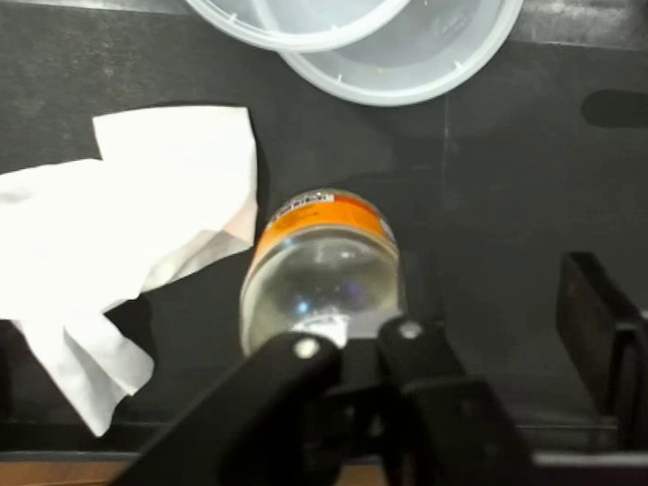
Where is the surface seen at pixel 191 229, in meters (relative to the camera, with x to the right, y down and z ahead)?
(-0.055, -0.006, 0.294)

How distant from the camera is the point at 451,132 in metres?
0.306

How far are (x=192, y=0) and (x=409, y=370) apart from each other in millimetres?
213

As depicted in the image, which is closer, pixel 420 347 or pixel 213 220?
pixel 420 347

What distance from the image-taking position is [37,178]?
30.5 cm

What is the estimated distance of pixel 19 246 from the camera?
0.309 m

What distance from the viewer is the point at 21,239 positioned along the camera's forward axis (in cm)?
30.8

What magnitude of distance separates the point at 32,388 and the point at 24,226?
3.24 inches

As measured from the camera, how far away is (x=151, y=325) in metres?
0.332

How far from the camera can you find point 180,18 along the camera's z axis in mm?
291

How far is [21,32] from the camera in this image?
0.961ft

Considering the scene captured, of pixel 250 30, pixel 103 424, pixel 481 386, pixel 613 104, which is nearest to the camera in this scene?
pixel 481 386

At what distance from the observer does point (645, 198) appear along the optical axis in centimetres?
31.5

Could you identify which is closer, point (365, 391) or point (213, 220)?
point (365, 391)

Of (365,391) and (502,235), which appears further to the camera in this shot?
(502,235)

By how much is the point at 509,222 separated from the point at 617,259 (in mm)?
58

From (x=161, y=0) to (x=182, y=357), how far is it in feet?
0.535

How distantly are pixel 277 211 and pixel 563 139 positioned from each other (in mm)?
135

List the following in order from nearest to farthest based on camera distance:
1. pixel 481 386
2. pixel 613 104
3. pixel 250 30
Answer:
pixel 481 386
pixel 250 30
pixel 613 104

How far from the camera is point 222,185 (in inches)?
11.46

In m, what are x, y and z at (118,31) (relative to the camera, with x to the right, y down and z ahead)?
(-0.086, -0.089, 0.293)

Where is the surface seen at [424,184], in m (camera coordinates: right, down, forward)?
(0.046, -0.027, 0.313)

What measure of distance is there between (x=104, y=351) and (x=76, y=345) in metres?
0.013
